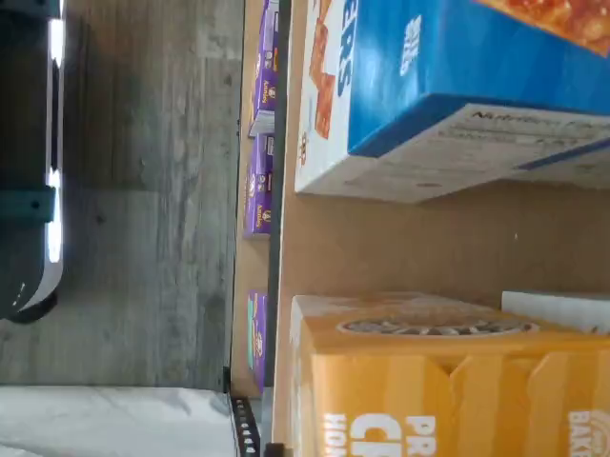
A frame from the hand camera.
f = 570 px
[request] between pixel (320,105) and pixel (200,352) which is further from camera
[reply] pixel (200,352)
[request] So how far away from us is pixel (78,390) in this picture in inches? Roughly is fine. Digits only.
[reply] 38
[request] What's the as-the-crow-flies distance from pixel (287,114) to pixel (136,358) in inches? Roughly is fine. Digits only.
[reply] 30
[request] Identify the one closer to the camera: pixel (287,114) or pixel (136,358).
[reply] pixel (287,114)
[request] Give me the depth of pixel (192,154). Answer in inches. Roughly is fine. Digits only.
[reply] 41
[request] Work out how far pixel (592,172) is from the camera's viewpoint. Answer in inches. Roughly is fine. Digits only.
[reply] 12
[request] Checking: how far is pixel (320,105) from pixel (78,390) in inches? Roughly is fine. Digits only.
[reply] 34
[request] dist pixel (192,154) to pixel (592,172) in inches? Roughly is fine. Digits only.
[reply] 33
